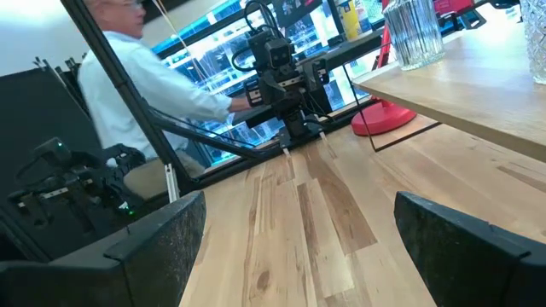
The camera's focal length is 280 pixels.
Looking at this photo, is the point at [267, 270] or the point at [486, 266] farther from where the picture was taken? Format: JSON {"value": "point at [267, 270]"}
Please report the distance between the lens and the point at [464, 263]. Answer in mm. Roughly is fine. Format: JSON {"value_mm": 73}
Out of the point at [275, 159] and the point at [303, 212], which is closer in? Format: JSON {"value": "point at [303, 212]"}
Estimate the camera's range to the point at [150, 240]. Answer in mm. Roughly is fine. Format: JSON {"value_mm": 68}
